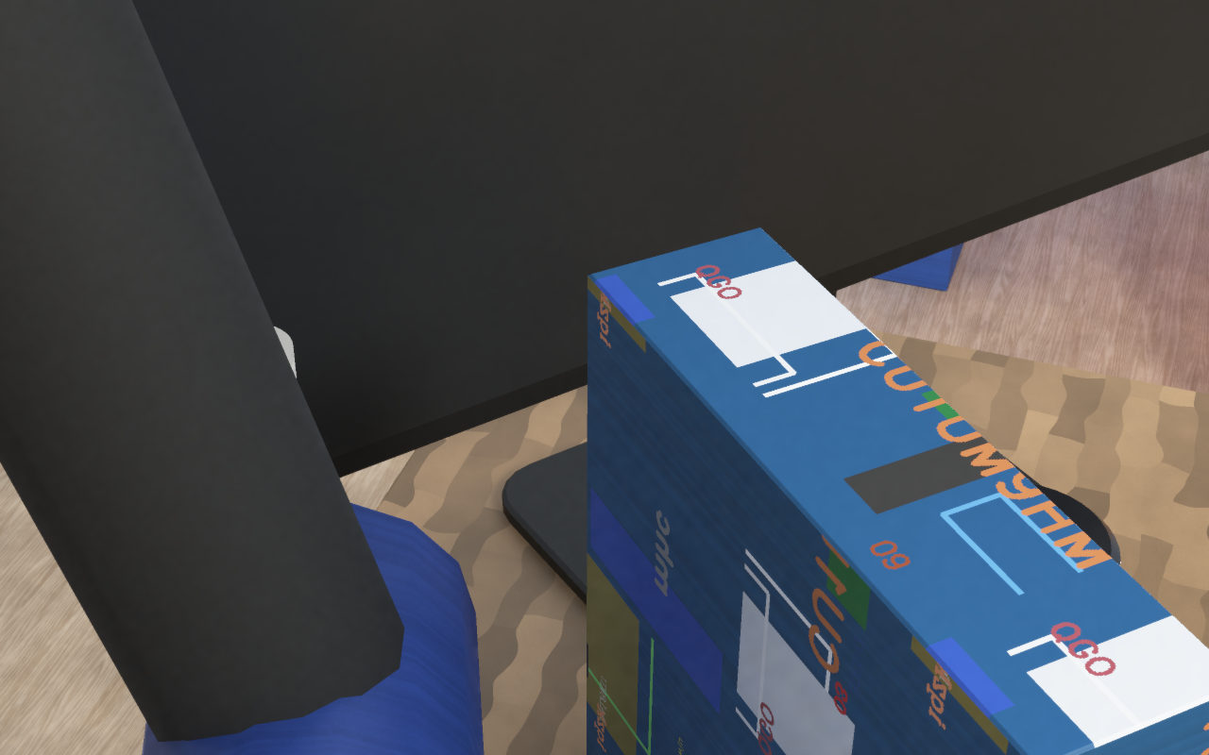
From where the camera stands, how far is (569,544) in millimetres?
917

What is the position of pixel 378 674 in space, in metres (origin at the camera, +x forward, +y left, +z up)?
(0.528, 0.058, -0.077)

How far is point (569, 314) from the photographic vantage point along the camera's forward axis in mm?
801

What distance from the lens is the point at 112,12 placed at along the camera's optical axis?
422mm

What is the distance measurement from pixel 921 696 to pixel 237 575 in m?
0.162

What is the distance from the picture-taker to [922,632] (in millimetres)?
437

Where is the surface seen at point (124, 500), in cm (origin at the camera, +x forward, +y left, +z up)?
(46.3, 10.9, -2.8)

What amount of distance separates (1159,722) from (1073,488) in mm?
559

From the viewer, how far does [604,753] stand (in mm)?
642

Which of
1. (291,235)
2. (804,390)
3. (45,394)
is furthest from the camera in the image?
(291,235)

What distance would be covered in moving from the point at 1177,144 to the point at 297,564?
606 millimetres

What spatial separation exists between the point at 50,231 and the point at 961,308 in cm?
196.5

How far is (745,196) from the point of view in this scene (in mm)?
822

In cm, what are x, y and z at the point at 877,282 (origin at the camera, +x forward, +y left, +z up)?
(235.7, -31.5, 10.9)

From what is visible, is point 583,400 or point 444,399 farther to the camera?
point 583,400

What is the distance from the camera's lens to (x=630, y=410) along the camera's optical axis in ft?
1.794

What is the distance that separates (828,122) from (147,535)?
43.0 centimetres

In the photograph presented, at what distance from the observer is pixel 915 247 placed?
0.899 metres

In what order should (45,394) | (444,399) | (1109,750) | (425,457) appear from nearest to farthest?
(1109,750), (45,394), (444,399), (425,457)

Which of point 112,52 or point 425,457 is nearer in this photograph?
point 112,52

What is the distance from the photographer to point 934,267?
232.5cm

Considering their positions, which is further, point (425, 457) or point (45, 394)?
point (425, 457)

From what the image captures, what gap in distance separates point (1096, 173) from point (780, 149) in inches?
7.82
